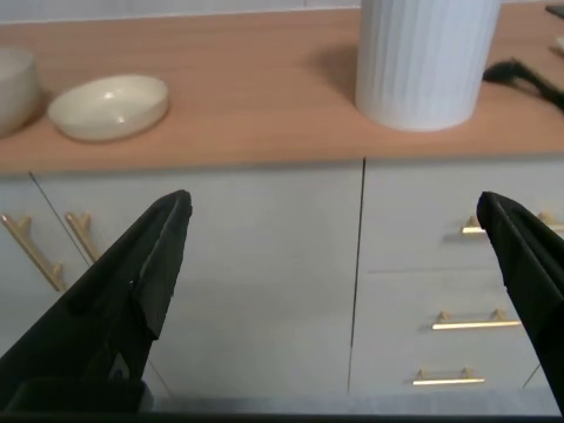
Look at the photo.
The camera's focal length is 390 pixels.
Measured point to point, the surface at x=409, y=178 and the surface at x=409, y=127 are 0.056 m apart.
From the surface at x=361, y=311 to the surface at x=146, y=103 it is 0.393 m.
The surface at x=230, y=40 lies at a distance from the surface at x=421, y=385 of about 0.705 m.
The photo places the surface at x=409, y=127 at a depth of 0.354 m.
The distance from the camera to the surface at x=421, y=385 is 0.720 m.
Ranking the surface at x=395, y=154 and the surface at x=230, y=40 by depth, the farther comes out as the surface at x=230, y=40.
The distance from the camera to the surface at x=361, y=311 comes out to 0.552 m.
